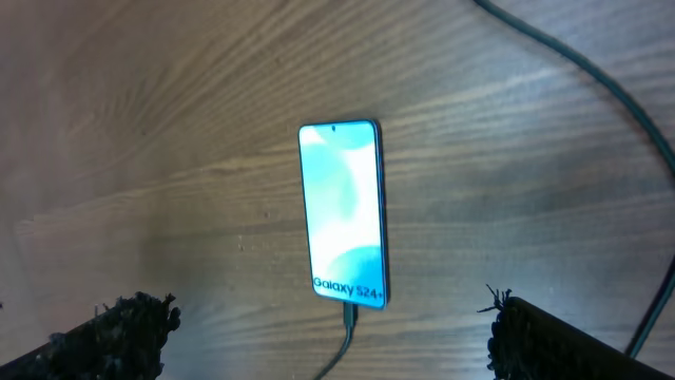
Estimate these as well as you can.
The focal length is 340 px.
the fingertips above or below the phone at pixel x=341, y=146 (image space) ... below
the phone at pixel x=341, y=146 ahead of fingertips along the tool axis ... 0.196 m
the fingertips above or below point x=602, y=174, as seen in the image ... below
